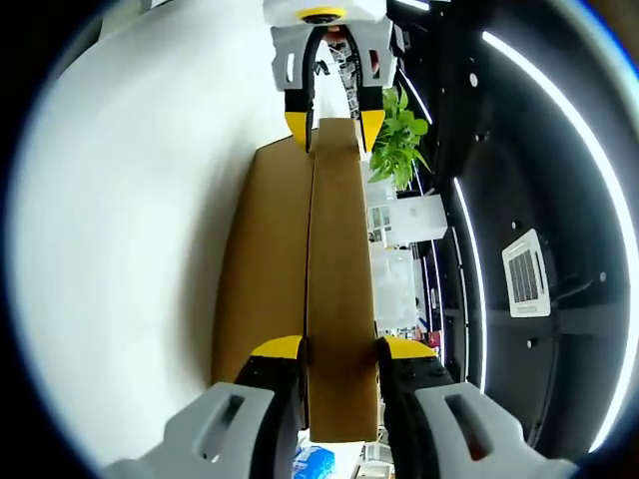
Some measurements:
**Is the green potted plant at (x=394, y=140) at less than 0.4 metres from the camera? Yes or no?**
No.

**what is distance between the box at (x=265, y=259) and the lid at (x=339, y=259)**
Roughly 0.07 metres.

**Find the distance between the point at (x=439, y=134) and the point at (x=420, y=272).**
Roughly 3.53 metres.

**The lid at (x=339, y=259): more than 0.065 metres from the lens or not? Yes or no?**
Yes.

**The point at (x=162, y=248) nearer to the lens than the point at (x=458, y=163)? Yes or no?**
Yes.

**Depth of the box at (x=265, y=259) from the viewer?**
Roughly 0.16 metres.

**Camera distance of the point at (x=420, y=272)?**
Roughly 5.26 metres.

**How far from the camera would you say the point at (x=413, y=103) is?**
Roughly 4.12 metres.

